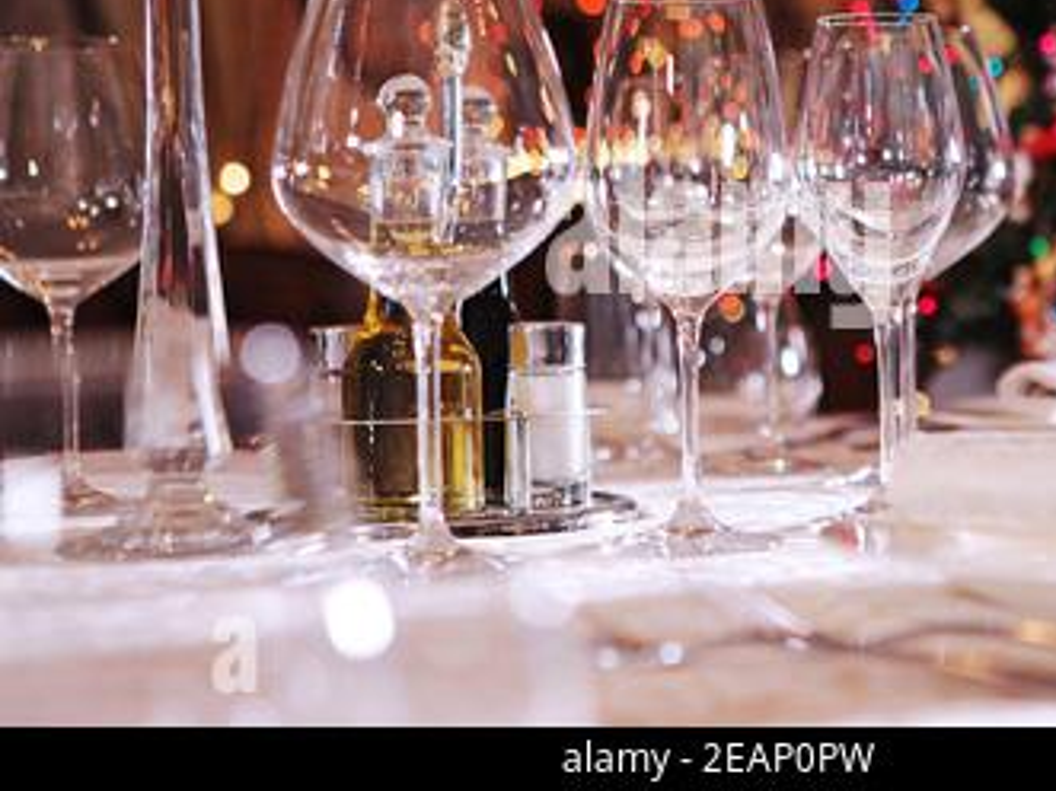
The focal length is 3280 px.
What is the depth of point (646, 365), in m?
1.556
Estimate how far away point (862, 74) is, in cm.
126.9
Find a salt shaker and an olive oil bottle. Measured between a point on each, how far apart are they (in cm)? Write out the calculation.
Salt shaker: at (547, 419), depth ≈ 129.5 cm
Olive oil bottle: at (400, 416), depth ≈ 128.1 cm
Offset across the image ≈ 5.7 cm
Depth offset = 129.5 − 128.1 = 1.4 cm
Straight-line distance = √(offset across the image² + depth offset²) = √(5.7² + 1.4²) = 5.9 cm
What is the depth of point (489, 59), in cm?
119.2
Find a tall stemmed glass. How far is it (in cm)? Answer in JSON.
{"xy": [422, 154], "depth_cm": 117.8}
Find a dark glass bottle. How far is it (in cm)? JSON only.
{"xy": [492, 358], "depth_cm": 133.4}
